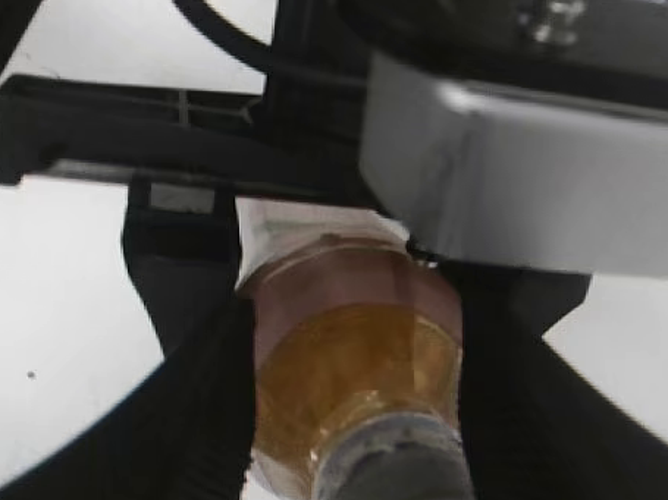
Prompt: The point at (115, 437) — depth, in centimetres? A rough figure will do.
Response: About 8 centimeters

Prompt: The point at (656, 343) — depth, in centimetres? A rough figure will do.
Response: About 37 centimeters

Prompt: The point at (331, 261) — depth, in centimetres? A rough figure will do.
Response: About 16 centimeters

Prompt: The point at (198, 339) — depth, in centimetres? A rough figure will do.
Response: About 10 centimeters

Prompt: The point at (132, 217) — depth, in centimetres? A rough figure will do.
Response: About 15 centimeters

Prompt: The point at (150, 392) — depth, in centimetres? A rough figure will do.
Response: About 9 centimeters

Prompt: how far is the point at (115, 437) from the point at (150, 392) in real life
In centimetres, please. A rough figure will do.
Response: About 1 centimeter

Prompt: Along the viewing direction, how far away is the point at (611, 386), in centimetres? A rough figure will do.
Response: About 37 centimeters

